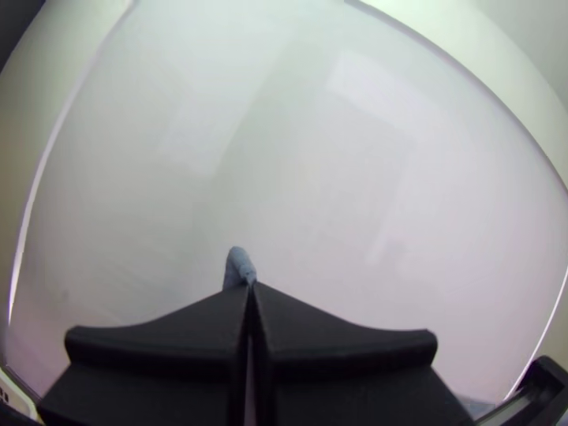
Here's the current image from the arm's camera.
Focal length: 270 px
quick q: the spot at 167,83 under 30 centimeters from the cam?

no

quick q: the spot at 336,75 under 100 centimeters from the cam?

yes

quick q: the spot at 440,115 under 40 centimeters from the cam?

no

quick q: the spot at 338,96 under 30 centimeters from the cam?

no

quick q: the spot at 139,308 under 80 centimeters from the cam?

yes

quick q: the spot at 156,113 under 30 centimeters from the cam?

no

